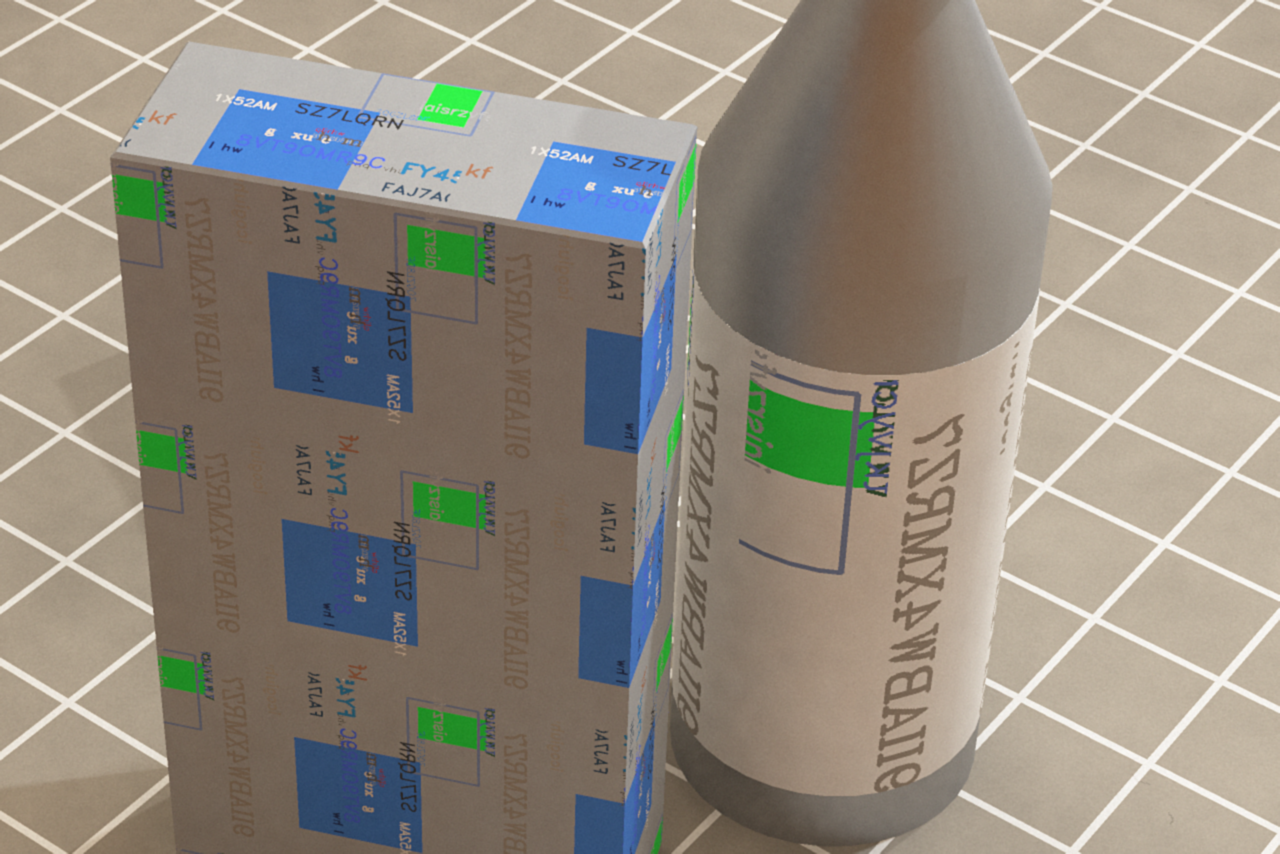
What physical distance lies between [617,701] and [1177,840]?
145mm

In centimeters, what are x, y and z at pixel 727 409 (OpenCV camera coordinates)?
(1.6, -0.3, 58.8)

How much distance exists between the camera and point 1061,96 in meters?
0.863

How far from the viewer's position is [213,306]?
535 mm

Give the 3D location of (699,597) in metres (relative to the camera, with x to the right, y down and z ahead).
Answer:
(0.012, 0.034, 0.625)

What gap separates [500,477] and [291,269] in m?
0.052

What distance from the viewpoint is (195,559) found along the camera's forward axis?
0.575 m

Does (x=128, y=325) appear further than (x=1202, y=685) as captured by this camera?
No

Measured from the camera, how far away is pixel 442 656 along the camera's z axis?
1.886 ft

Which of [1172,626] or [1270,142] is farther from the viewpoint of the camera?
[1270,142]

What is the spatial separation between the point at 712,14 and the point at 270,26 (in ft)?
0.407

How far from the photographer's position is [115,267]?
791 mm

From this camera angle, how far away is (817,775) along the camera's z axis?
63.4 cm

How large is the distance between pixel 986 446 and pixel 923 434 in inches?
0.71

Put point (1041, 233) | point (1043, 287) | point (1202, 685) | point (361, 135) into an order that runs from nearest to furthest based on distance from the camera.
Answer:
point (361, 135) → point (1041, 233) → point (1202, 685) → point (1043, 287)

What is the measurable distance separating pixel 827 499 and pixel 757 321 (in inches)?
1.55

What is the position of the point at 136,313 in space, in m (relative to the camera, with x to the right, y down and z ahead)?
(-0.086, -0.020, 0.541)

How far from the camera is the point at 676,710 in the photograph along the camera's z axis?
25.89 inches

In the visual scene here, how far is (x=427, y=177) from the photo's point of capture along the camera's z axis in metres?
0.517

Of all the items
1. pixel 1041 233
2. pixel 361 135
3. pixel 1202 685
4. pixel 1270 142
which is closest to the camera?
pixel 361 135

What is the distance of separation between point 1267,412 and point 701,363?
0.218 metres

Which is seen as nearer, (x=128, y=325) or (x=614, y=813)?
(x=128, y=325)

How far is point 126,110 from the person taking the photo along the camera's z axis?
2.770 ft
